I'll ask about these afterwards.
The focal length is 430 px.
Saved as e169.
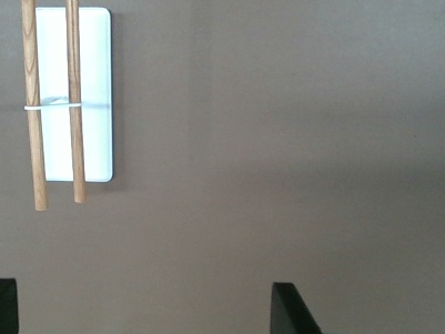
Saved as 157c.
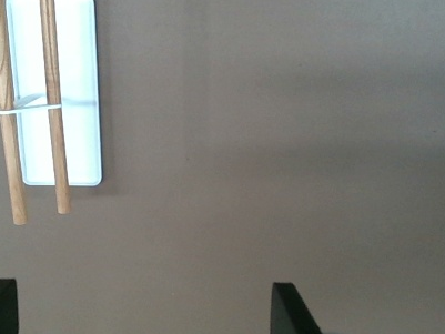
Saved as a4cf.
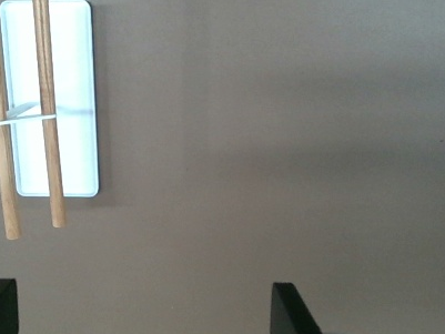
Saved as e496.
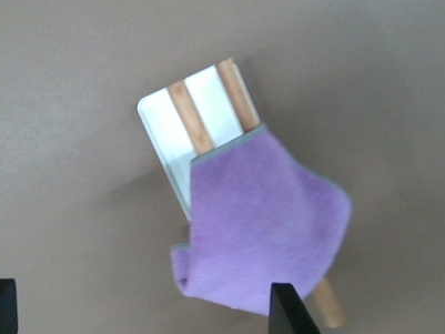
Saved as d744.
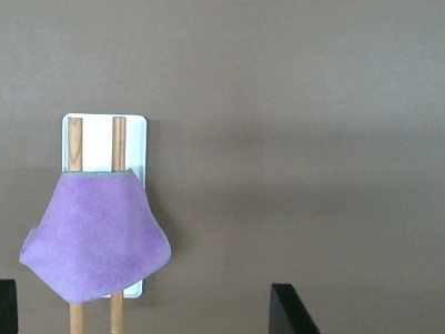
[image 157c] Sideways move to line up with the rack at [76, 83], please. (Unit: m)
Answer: Left: 0.110 m.
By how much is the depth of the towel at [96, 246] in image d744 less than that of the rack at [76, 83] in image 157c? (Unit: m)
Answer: 0.099 m.
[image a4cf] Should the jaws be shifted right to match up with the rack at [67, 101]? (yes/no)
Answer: No.
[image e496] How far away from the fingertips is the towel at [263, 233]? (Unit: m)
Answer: 0.165 m.
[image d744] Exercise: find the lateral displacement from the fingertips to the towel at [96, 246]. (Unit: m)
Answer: Left: 0.067 m.
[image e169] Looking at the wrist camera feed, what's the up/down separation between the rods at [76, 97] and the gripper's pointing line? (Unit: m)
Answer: Up: 0.087 m.
